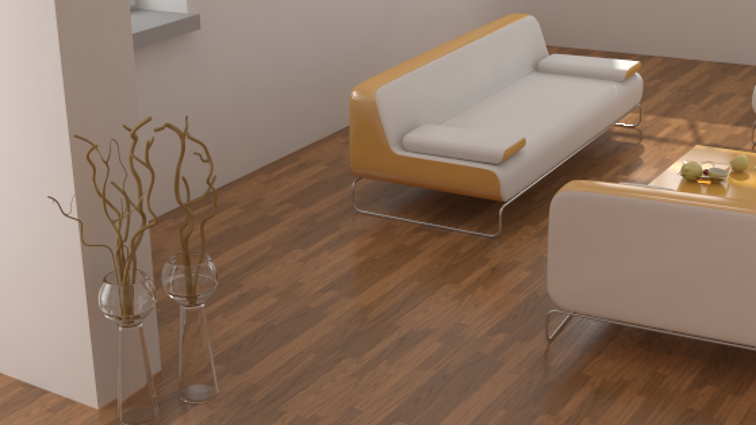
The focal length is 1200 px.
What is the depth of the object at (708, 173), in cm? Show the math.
Edges: (680, 170), (729, 174)
Real size ~ 23.9 cm
Apparent size = sqrt((729 - 680)**2 + (174 - 170)**2) = 49 px
Distance from the camera = focal length * real size / apparent size = 1200 * 23.9 / 49 = 585.3 cm
